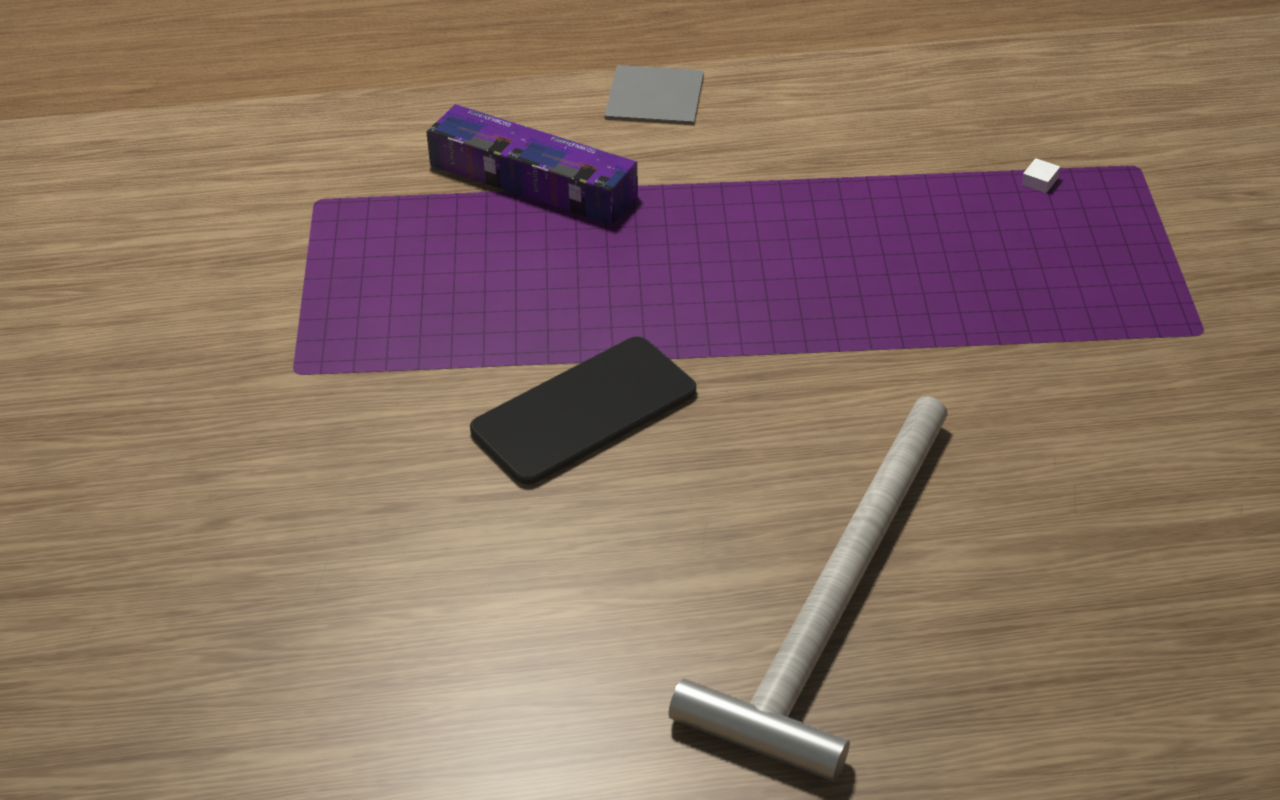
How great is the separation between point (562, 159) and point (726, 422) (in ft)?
0.988

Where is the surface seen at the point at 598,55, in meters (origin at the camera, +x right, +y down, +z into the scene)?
(-0.068, -0.568, 3.133)

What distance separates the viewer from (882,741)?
46.36 inches

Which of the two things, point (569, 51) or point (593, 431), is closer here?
point (593, 431)

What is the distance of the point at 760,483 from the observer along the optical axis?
1.338m

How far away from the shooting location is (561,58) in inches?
123.17

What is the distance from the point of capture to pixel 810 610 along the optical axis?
1222 millimetres

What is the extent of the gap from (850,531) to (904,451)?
85mm

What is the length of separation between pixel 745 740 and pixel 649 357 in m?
0.359

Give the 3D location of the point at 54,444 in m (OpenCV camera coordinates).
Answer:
(-0.425, 0.032, 1.378)

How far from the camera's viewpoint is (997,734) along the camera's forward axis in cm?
118.0

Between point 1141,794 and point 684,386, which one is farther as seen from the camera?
point 684,386

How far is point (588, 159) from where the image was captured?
155.4 centimetres

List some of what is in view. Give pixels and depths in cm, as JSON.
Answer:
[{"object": "box", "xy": [533, 164], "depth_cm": 155.0}, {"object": "tile", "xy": [654, 95], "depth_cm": 167.5}]

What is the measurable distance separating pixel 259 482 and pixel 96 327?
22.6 cm

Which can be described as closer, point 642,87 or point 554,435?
point 554,435

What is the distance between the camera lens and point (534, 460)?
1.346 meters

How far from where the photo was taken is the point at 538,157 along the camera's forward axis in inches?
61.28
